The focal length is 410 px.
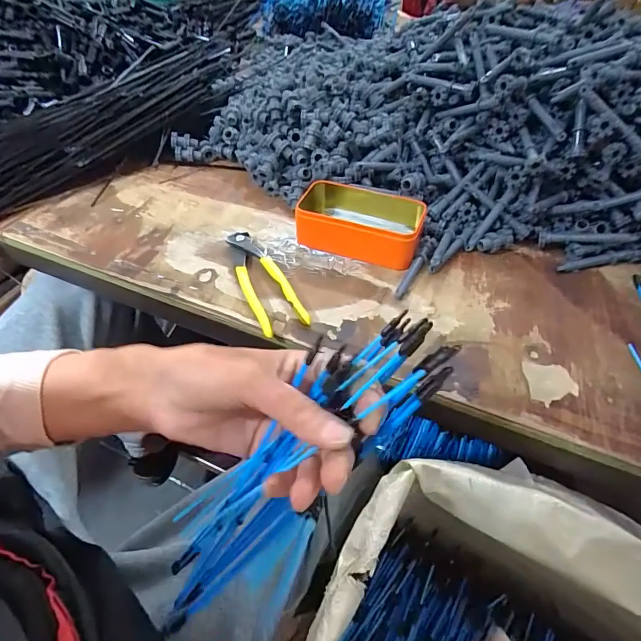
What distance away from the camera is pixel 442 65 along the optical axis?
0.536 meters

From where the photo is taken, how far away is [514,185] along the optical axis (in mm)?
469

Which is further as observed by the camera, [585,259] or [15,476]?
[585,259]

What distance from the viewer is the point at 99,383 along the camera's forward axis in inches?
10.36

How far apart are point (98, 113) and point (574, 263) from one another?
0.672 meters

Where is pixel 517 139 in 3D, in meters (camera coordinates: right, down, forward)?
(0.235, -0.216, 0.491)

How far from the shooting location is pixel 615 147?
1.395 feet

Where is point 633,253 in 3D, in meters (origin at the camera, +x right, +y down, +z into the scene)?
(0.358, -0.076, 0.471)

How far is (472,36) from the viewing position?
0.514 meters

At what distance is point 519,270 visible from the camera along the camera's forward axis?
47.6 centimetres

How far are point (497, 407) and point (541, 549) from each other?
113mm

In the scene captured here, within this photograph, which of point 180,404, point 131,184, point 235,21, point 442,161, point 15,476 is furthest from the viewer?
point 235,21

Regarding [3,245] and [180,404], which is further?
[3,245]

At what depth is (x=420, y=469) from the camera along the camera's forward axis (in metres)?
0.351

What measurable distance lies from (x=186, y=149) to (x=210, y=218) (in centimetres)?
15.7

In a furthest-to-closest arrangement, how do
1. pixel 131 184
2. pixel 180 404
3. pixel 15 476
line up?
pixel 131 184, pixel 15 476, pixel 180 404

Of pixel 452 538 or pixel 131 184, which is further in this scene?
pixel 131 184

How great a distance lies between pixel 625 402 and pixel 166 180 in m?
0.611

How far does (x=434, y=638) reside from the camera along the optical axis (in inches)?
17.37

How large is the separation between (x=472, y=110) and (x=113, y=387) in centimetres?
49.8

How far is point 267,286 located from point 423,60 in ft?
1.275

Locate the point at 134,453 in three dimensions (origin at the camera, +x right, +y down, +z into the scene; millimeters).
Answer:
(-361, 258, 802)

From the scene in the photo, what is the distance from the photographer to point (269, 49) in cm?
92.7
